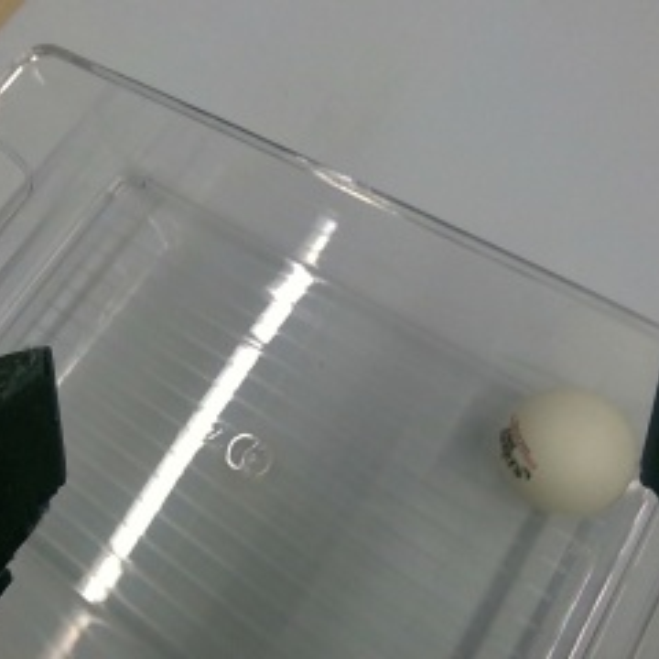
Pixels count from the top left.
[request] What width must the gripper clear to close on the ball in cm?
[reply] 3.7 centimetres.
[request] Give me the depth of the ball. Answer in cm.
[reply] 17.5 centimetres.
[request] i need the depth for the bin
Answer in cm.
[reply] 25.5 centimetres.
